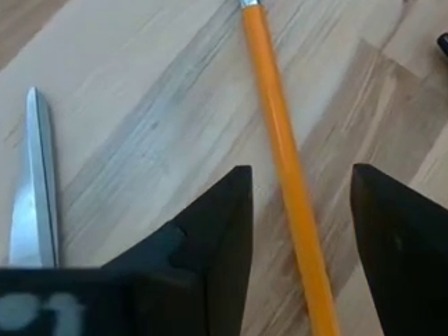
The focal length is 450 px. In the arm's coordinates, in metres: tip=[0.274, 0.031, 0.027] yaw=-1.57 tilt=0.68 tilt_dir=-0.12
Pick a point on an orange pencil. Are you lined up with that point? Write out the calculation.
Orange pencil: at (298, 211)
Where the gripper would land if lowered straight down: (292, 200)
Offset right in the picture ≈ 0.002 m
Offset up in the picture ≈ -0.003 m
Picture right, in the arm's axes = (cos(yaw), sin(yaw)) = (cos(-1.57), sin(-1.57)) = (0.001, -1.000)
Picture up, in the arm's axes = (-sin(yaw), cos(yaw)) = (1.000, 0.001)
Move = offset right × picture right + offset up × picture up = 0.002 × (0.001, -1.000) + (-0.003) × (1.000, 0.001) = (-0.003, -0.002) m
Target = tip + move = (0.274, 0.031) + (-0.003, -0.002) = (0.271, 0.029) m
Distance to move = √((-0.003)² + (-0.002)²) = 0.004 m
Lined up (within 0.02 m)? 0.004 < 0.02, so yes
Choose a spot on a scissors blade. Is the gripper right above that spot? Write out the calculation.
Scissors blade: at (33, 240)
Where the gripper would land if lowered straight down: (292, 200)
Offset right in the picture ≈ -0.075 m
Offset up in the picture ≈ -0.012 m
Picture right, in the arm's axes = (cos(yaw), sin(yaw)) = (cos(-1.57), sin(-1.57)) = (0.001, -1.000)
Picture up, in the arm's axes = (-sin(yaw), cos(yaw)) = (1.000, 0.001)
Move = offset right × picture right + offset up × picture up = -0.075 × (0.001, -1.000) + (-0.012) × (1.000, 0.001) = (-0.012, 0.075) m
Target = tip + move = (0.274, 0.031) + (-0.012, 0.075) = (0.262, 0.106) m
Distance to move = √((-0.012)² + 0.075²) = 0.076 m
Lined up (within 0.02 m)? 0.076 ≥ 0.02, so no
